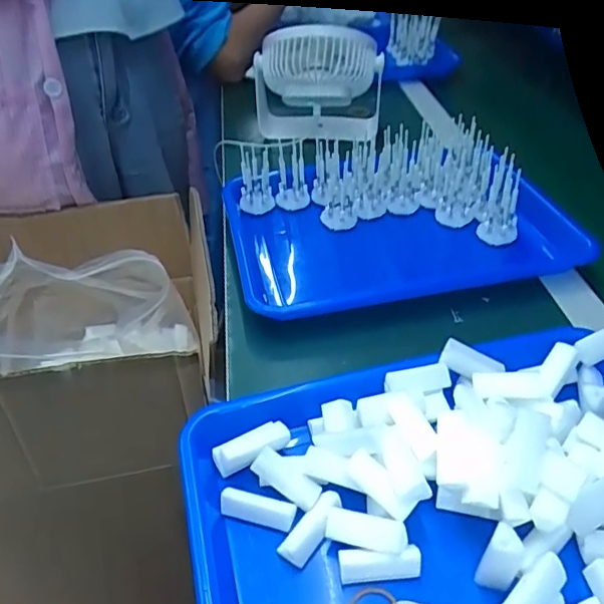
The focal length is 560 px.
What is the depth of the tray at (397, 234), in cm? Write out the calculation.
Endpoints: (238, 274), (598, 244)
True size ≈ 37.0 cm
Apparent size = √((598 − 238)² + (274 − 244)²) = 361 px
Depth = focal length × true size ÷ apparent size = 560 × 37.0 ÷ 361 = 57.4 cm
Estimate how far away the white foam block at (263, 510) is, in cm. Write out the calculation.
Endpoints: (220, 498), (294, 519)
True size ≈ 4.8 cm
Apparent size = √((294 − 220)² + (519 − 498)²) = 77 px
Depth = focal length × true size ÷ apparent size = 560 × 4.8 ÷ 77 = 34.9 cm
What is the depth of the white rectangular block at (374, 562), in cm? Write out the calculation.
Endpoints: (339, 567), (421, 561)
True size ≈ 4.7 cm
Apparent size = √((421 − 339)² + (567 − 561)²) = 82 px
Depth = focal length × true size ÷ apparent size = 560 × 4.7 ÷ 82 = 32.1 cm
